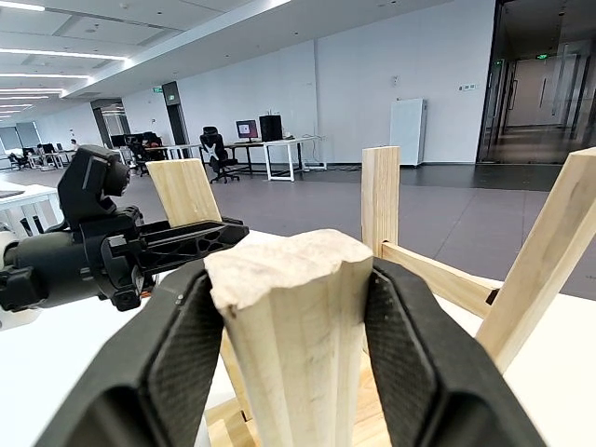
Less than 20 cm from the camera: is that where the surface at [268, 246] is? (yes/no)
yes

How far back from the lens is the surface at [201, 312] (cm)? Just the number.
7.6

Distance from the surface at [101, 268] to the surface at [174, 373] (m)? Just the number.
0.156

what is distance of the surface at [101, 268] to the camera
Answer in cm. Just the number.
18.2

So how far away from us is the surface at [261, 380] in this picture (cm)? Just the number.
8.7

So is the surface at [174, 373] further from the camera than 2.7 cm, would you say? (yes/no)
yes

